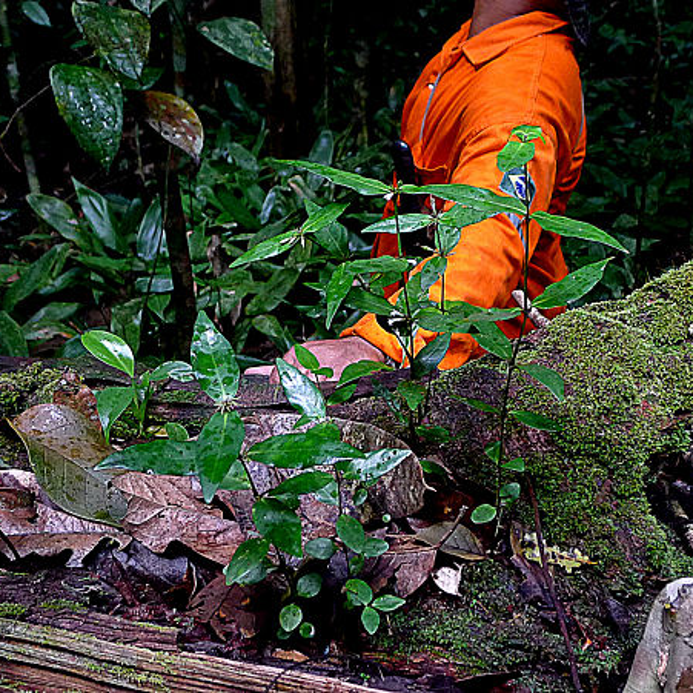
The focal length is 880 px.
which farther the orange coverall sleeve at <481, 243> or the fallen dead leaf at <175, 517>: The orange coverall sleeve.
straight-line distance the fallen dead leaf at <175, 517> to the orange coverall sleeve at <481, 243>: 62.2 centimetres.
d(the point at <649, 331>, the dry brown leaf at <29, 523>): 70.7 centimetres.
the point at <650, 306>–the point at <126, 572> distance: 66.4 centimetres.
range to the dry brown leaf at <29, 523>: 87.1 centimetres.
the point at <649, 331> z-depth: 103.1 centimetres.
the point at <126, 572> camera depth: 82.1 centimetres.
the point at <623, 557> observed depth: 85.5 centimetres.
